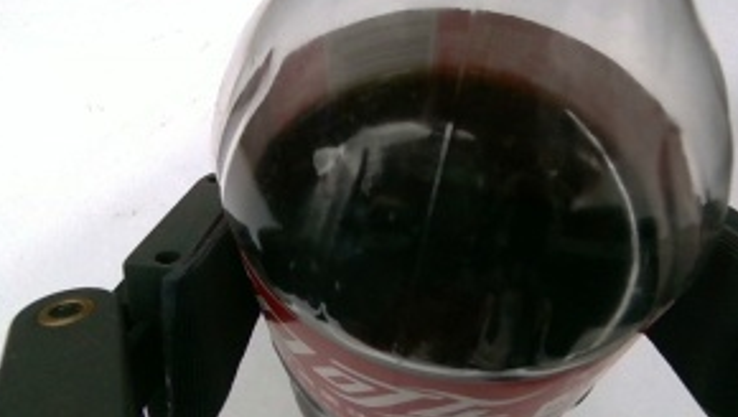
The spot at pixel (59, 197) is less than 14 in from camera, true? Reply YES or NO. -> YES
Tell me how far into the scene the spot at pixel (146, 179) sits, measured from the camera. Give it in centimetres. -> Approximately 23.1 cm
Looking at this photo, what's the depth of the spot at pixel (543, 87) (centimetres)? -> Approximately 6.6 cm
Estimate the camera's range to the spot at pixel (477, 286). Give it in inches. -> Approximately 2.6 in
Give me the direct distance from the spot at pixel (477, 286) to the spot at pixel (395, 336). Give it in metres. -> Approximately 0.012 m
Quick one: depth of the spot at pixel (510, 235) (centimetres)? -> Approximately 6.6 cm
